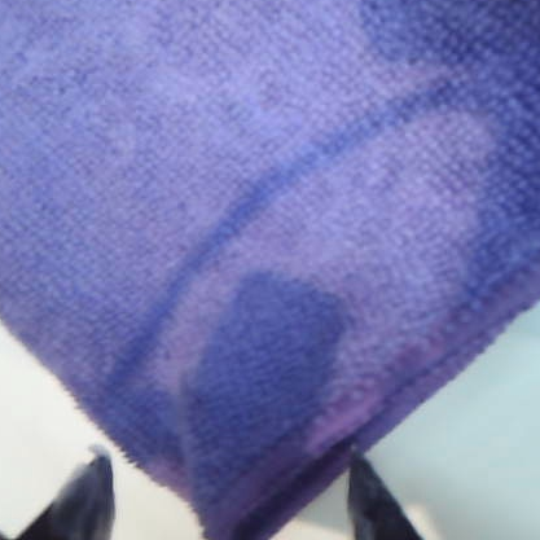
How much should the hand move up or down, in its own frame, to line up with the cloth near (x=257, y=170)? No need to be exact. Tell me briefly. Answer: It's 0.03 m up.
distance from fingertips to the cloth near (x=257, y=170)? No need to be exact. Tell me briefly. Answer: roughly 0.05 m
